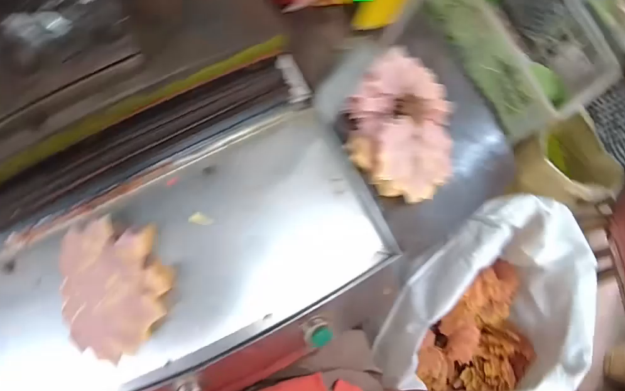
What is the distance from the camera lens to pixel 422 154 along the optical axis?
0.407 metres

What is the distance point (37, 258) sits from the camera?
33.0 cm

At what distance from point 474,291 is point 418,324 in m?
0.240

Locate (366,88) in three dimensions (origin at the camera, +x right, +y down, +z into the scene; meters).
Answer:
(0.060, -0.112, 0.400)

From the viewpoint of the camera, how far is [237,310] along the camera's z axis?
51.3 centimetres

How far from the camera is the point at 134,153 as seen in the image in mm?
337

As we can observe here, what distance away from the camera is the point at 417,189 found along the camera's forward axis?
1.331 ft

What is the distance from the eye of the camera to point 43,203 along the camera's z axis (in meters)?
0.309

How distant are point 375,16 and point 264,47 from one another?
15.5cm

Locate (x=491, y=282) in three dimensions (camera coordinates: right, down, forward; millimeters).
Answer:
(372, 182, 721)

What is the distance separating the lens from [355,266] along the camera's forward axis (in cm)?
43.7

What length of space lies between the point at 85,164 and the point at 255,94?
0.597 feet

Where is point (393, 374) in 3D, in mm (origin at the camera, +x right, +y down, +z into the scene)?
(131, 270, 535)

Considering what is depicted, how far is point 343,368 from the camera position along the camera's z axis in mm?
450

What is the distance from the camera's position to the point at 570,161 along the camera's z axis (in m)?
0.997
